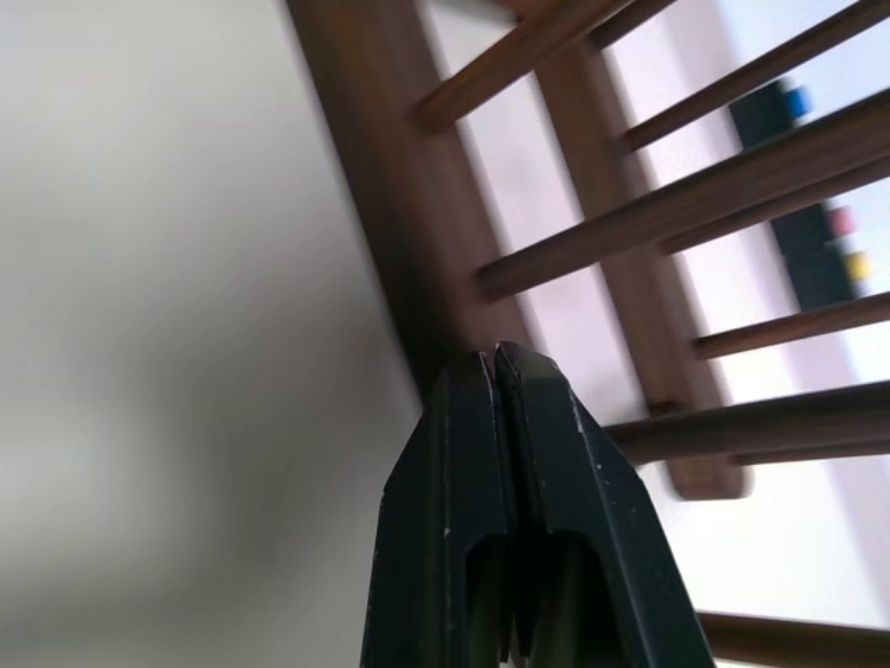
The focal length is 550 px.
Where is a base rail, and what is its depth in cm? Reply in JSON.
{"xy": [374, 167], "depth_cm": 11.3}
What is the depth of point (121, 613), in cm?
7.6
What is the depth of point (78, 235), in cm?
8.6
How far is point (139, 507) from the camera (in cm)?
8.1
